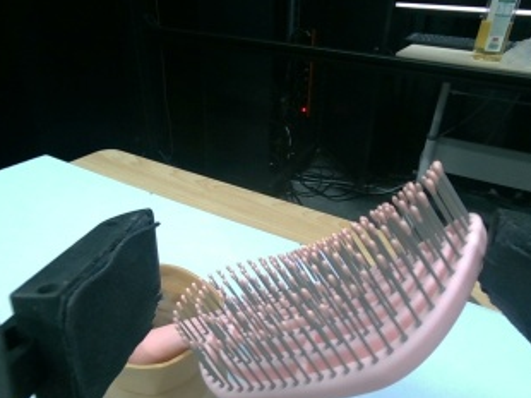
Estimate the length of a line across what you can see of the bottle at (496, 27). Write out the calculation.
Real size ≈ 7.3 cm
Opposite edges: (482, 23), (510, 31)
Apparent size = √((510 − 482)² + (31 − 23)²) = 29 px
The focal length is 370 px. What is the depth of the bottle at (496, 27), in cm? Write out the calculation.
Depth = focal length × real size / apparent size = 370 × 7.3 / 29 = 93.1 cm
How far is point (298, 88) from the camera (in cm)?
184.2
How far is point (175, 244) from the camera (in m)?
0.367
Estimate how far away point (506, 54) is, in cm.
100.1
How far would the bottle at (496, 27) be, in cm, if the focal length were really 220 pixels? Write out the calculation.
Depth = focal length × real size / apparent size = 220 × 7.3 / 29 = 55.4 cm
